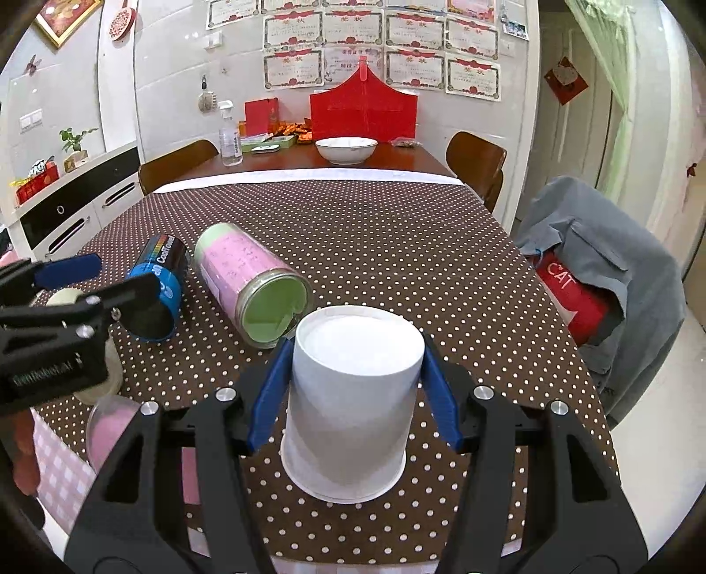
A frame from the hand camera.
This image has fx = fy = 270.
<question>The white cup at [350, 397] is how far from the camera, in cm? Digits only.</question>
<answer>8.6</answer>
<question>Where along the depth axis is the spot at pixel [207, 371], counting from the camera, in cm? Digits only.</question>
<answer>19.6</answer>
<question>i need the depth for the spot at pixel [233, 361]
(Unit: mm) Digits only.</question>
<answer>205</answer>
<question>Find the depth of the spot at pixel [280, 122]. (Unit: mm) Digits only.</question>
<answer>1101</answer>
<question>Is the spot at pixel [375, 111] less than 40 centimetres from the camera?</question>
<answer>No.</answer>
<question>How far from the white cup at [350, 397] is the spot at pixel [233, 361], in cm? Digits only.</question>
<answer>15.9</answer>
